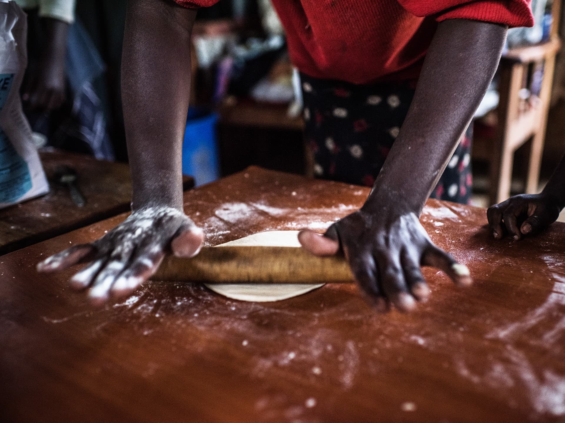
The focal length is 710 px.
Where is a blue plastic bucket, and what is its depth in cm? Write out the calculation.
Location: (200, 147)
Edge pixels: (199, 109), (202, 184)
Size in pixels = √((202 − 199)² + (184 − 109)²) = 75 px
Actual size ≈ 22.1 cm
Distance from the camera = focal length × actual size / size in pixels = 710 × 22.1 / 75 = 209.2 cm
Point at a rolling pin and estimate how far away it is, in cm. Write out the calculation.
Location: (254, 265)
Edge pixels: (159, 267), (349, 269)
Size in pixels = √((349 − 159)² + (269 − 267)²) = 190 px
Actual size ≈ 20.2 cm
Distance from the camera = focal length × actual size / size in pixels = 710 × 20.2 / 190 = 75.5 cm
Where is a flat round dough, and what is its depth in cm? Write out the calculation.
Location: (266, 288)
Edge pixels: (232, 298), (297, 239)
Size in pixels = √((297 − 232)² + (298 − 239)²) = 88 px
Actual size ≈ 9.4 cm
Distance from the camera = focal length × actual size / size in pixels = 710 × 9.4 / 88 = 75.8 cm
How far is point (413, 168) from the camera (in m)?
0.735
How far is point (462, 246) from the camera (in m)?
0.815
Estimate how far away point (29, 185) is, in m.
1.032
